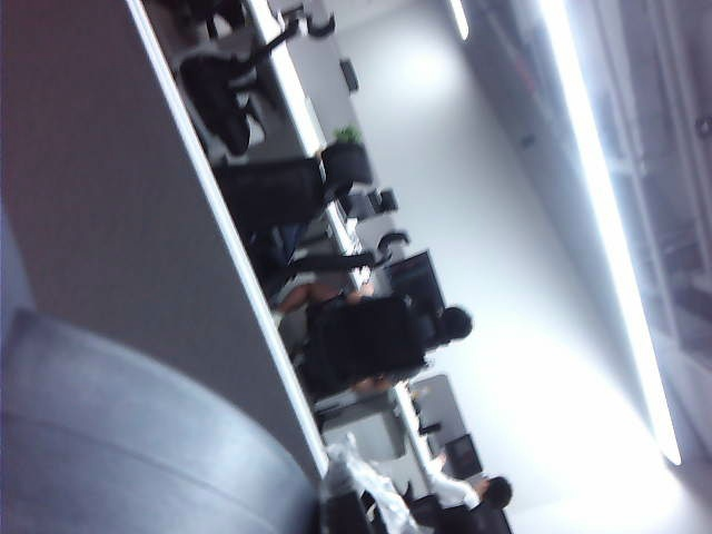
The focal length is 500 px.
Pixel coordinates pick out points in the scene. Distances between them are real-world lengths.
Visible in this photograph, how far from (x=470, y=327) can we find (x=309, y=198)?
5.161ft

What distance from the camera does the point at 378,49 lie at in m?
4.548

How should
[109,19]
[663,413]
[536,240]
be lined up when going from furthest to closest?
[536,240]
[663,413]
[109,19]

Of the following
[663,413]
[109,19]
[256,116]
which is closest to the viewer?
[109,19]

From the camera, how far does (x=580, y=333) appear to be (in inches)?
160.28

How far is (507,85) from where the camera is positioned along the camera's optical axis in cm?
441.3

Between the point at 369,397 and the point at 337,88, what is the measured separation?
7.617ft

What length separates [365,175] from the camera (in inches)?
59.86

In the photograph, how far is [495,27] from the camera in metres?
4.432

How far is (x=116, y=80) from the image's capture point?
0.988ft

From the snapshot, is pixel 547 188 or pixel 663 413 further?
pixel 547 188

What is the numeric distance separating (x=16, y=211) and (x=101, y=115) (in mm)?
79

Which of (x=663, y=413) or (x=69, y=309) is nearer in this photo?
(x=69, y=309)

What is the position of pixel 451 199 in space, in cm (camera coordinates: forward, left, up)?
(439.6, -77.1, 57.2)

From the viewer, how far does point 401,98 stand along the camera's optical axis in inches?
177.09

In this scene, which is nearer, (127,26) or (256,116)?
(127,26)

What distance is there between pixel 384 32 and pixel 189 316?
15.563 ft

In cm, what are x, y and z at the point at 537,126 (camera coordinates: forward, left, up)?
(435.5, -150.5, 119.4)

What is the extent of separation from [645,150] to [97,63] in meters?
3.619

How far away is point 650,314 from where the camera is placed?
3689 mm

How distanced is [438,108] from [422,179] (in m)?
0.650

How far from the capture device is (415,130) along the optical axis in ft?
14.661

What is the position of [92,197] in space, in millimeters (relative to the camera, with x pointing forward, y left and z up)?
(309, 164, 41)
